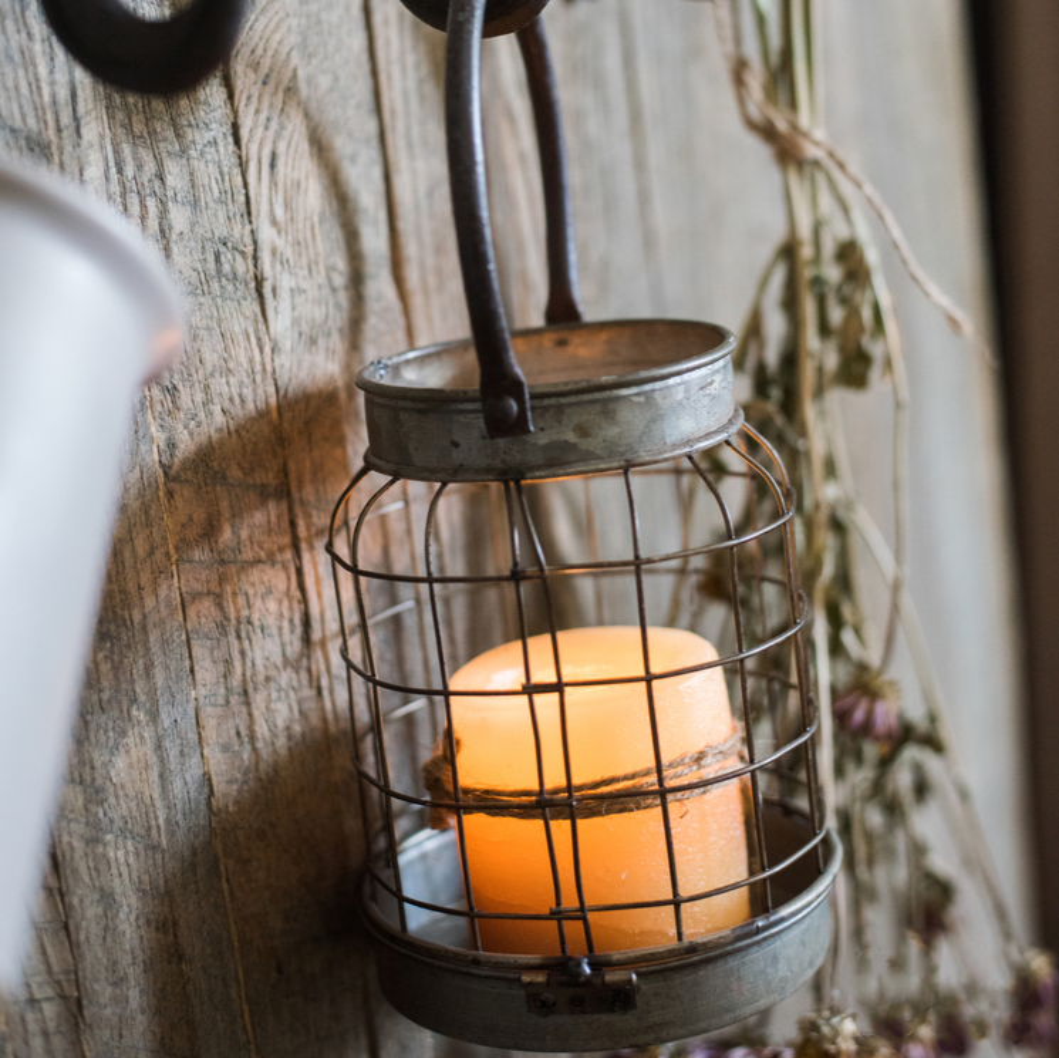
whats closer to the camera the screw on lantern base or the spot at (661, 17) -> The screw on lantern base.
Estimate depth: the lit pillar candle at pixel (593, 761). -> 43.6 centimeters.
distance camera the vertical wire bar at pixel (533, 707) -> 42.4 centimeters.
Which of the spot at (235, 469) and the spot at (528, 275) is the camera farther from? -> The spot at (528, 275).
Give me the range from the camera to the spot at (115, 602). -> 44.0 centimeters.
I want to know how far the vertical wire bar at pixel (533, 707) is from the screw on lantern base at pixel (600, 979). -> 6.9 centimeters.
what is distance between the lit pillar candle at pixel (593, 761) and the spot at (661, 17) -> 32.3 centimeters.
